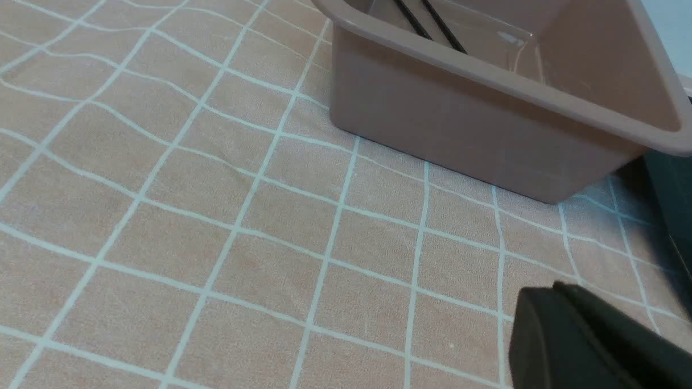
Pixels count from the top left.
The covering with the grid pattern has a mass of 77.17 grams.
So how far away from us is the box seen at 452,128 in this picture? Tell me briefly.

In this image, the depth of the box seen at 452,128 is roughly 0.298 meters.

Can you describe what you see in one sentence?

A brownish open container with two thin dark sticks inside sits on a peach-coloured surface with a pale grid pattern.

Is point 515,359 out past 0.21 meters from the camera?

No.

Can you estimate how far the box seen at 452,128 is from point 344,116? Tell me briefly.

Going straight from point 344,116 to the box seen at 452,128 covers 0.065 meters.

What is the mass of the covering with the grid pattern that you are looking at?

The covering with the grid pattern has a mass of 77.17 grams.

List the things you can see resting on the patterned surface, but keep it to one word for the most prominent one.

Container

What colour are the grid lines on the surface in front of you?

Pale bluish white

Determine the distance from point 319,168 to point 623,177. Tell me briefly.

Point 319,168 and point 623,177 sit about 0.248 meters from each other.

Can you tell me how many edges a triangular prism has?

Nine edges

